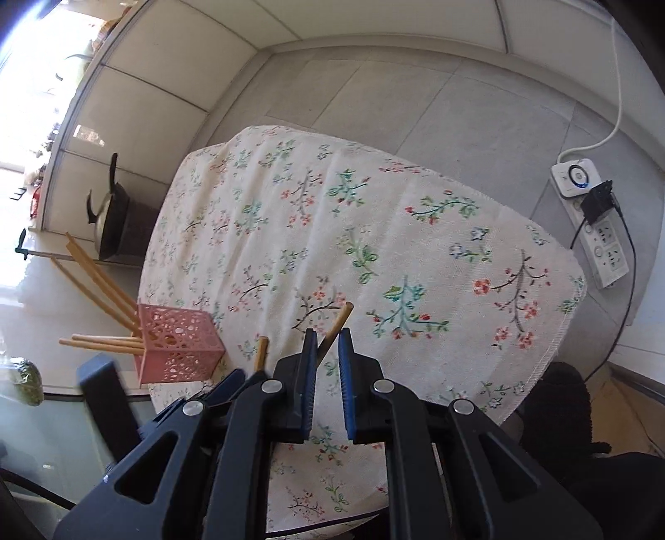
<question>Which is closer to the camera if you compare point column 141, row 229 and point column 297, row 412? Reply in plain English.</question>
<answer>Pretty sure it's point column 297, row 412.</answer>
<question>Give me the range from the camera to point column 510, row 122. Reply in plain English.</question>
<answer>That's 33.9 cm.</answer>
<question>How far into the scene is point column 480, row 442, counting from the camera? Reply in plain English.</question>
<answer>It's roughly 5.1 cm from the lens.</answer>
<question>Which one is closer to the lens, point column 357, row 461 or point column 238, row 469, in this image? Reply in plain English.</question>
<answer>Point column 238, row 469 is closer.</answer>
<question>Can you tell if point column 242, row 320 is more than 18 cm away from the camera?</question>
<answer>yes</answer>
